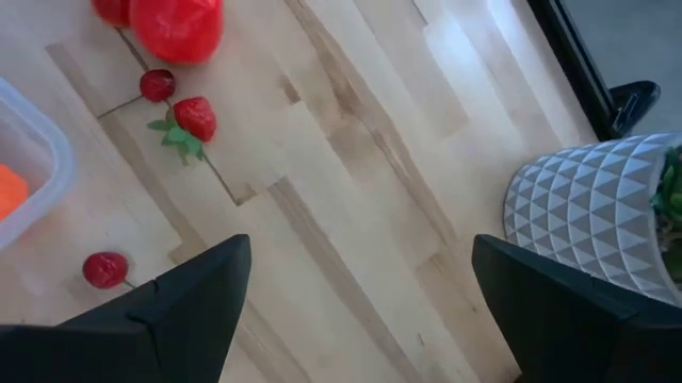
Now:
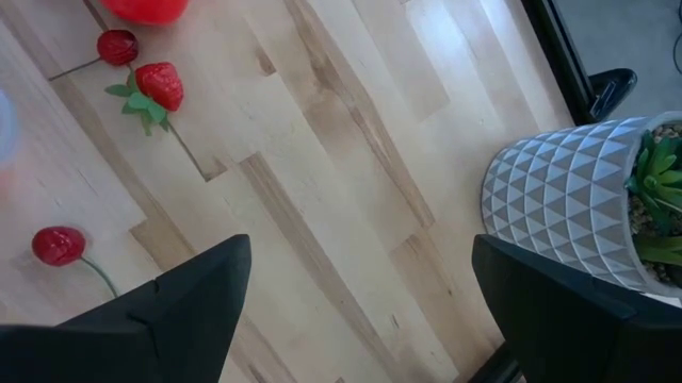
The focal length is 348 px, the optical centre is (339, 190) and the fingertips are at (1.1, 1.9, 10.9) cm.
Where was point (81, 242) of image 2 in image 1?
[125, 267]
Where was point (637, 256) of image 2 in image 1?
[668, 275]
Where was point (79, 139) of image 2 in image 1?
[123, 171]
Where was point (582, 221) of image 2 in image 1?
[608, 239]
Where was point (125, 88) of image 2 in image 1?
[164, 123]
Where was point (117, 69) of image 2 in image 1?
[157, 105]
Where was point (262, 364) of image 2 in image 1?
[292, 382]
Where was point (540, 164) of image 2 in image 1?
[563, 181]
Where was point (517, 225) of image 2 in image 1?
[541, 242]
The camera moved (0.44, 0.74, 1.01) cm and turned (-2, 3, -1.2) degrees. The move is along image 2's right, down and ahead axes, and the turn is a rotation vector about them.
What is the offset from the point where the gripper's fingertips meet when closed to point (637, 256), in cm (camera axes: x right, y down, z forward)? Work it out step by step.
Match in image 1: (668, 275)
Lens distortion: small
Without the rotation = (668, 275) rotated by (2, -3, 1.2) degrees = (631, 265)
Shift in y = 265 − 256 = 9 px, too small to triangulate
Depth ≈ 21.9 cm
Right of the camera ≈ 19.1 cm
Down from the camera ≈ 4.3 cm
From the fingertips = (right, down, depth) − fingertips = (19.1, 4.3, 21.9) − (1.1, 1.9, 10.9) = (18.0, 2.4, 11.0) cm
Between the fingers? no
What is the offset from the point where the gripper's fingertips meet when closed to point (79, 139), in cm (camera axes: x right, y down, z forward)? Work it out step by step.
Match in image 1: (123, 171)
Lens distortion: small
Without the rotation = (123, 171) rotated by (2, -3, 1.2) degrees = (97, 153)
Shift in x = 97 − 79 = 18 px
Pixels from centre = 97 − 339 = -242 px
Depth = (focal length × move right − pixels from centre × move ahead) ÷ shift = (348 × 0.44 − (-242) × 1.01) ÷ 18 = (153.12 − (-244.42)) ÷ 18 = 397.54 ÷ 18 = 22.1 cm
Right of the camera ≈ -16.8 cm
Down from the camera ≈ -3.3 cm
From the fingertips = (right, down, depth) − fingertips = (-16.8, -3.3, 22.1) − (1.1, 1.9, 10.9) = (-17.9, -5.2, 11.2) cm
Between the fingers? no
